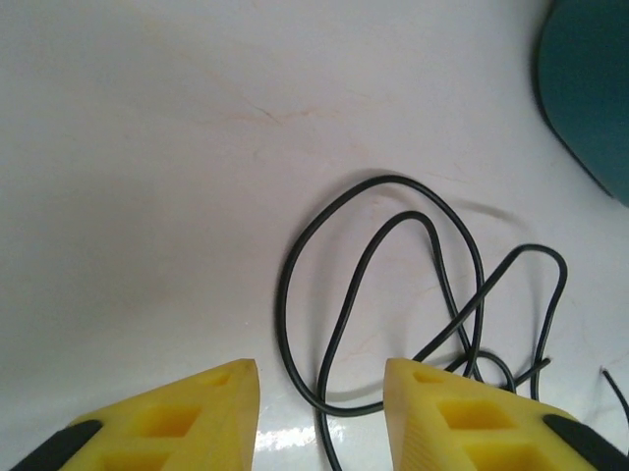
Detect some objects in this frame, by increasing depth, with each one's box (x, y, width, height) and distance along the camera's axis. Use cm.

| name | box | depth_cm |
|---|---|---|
| dark teal object | [538, 0, 91, 206] | 16.1 |
| black cable | [275, 175, 292, 296] | 17.4 |

